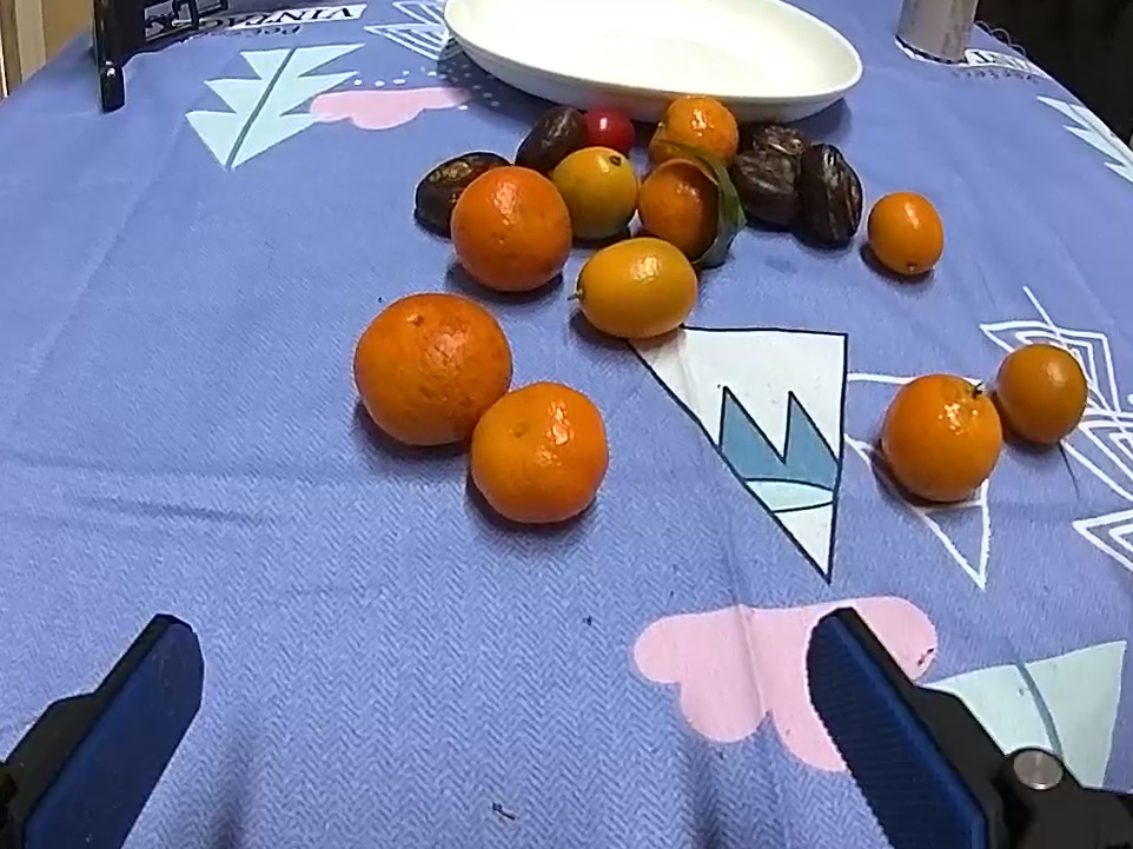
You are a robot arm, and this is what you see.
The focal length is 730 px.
**If someone viewed this photo upside down, would the red cherry tomato @ <608, 130> look lower than the large orange @ <431, 358> to them?
Options: yes | no**
yes

**If I poke the left side of the large orange @ <431, 358>, as seen in the image, does it move closer to the red cherry tomato @ <608, 130>?
Options: no | yes**
yes

**Moving a pointer leftward across the image, is the large orange @ <431, 358> reached after the red cherry tomato @ <608, 130>?
Options: no | yes**
yes

